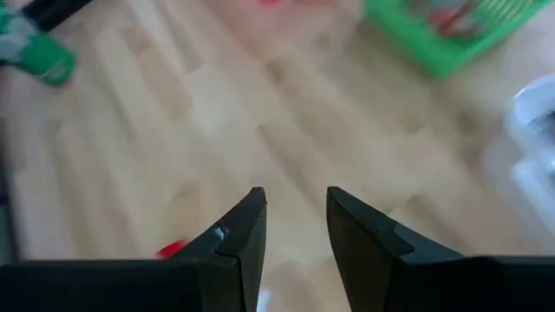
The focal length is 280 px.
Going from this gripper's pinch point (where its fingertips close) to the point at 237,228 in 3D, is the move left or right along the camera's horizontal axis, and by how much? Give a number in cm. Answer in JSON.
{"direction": "left", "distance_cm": 2.0}

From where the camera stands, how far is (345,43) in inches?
12.87

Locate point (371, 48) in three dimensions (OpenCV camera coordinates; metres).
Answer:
(0.107, -0.118, 0.316)

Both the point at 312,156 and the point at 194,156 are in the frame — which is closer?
the point at 312,156

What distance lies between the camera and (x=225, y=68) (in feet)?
1.183

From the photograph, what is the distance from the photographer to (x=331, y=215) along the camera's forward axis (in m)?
0.098

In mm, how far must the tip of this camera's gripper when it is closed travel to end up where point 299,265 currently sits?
171

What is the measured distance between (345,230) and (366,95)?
0.241m

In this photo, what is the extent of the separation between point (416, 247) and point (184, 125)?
1.059ft

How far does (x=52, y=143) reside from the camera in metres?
0.396

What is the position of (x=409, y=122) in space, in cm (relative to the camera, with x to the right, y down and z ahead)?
(13.1, -3.1, 27.7)

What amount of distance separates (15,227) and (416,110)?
0.501 meters

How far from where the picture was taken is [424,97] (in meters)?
0.281

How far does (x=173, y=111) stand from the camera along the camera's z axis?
0.359 m

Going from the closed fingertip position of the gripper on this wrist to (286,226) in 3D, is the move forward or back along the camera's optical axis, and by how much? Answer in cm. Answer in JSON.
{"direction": "forward", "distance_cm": 16.4}

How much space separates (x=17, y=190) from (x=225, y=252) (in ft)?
1.540

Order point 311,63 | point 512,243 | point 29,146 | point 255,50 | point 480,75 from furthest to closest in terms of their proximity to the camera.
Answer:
point 29,146 → point 255,50 → point 311,63 → point 480,75 → point 512,243

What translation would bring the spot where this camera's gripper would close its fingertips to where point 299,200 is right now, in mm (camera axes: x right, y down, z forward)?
(13, 27, 170)

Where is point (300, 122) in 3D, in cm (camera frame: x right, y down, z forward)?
(2.7, -3.4, 30.7)

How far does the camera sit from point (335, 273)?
24.9cm

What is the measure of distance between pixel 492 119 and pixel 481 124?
1.1 cm

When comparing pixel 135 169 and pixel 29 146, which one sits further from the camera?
pixel 29 146

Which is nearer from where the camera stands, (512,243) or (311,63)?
(512,243)

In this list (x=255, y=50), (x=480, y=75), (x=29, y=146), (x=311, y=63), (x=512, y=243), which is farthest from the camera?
(x=29, y=146)

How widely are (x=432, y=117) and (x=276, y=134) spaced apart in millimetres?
156

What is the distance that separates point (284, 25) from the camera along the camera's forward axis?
360 millimetres

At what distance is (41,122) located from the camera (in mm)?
417
